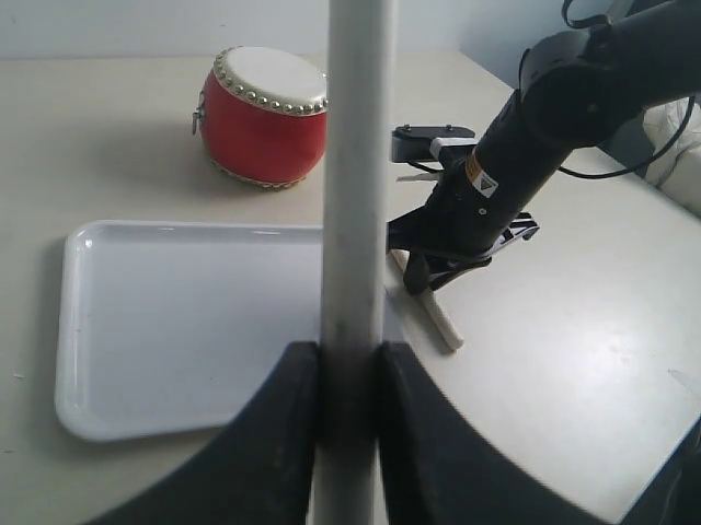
[request] The tray at (187,317) is how far from the camera? No need to be exact. Tell me briefly.
[reply] The range from the camera to the tray at (187,317) is 42 centimeters.
[request] Depth estimate for the drum at (264,115), please. No need to be exact. Tell me briefly.
[reply] Relative to the camera, the drum at (264,115) sits at a depth of 51 centimeters.
[request] Now determine: pixel (15,400) or pixel (77,65), which is farther from the camera? Tell me briefly.
[reply] Between pixel (77,65) and pixel (15,400), the one that lies farther from the camera is pixel (77,65).
[request] Can you tell how much farther the camera is from pixel (55,312) than from pixel (372,461)? No need to be exact. Tell me briefly.
[reply] Pixel (55,312) sits deeper in the scene than pixel (372,461), by 28 centimeters.
[request] Pixel (317,202) or pixel (592,422): which one is nearer the camera? Tell me briefly.
[reply] Between pixel (317,202) and pixel (592,422), the one more in the foreground is pixel (592,422).
[request] At what distance from the camera does pixel (412,226) appear? No need to be exact. Tell me briefly.
[reply] The z-distance from the camera to pixel (412,226) is 44 centimeters.
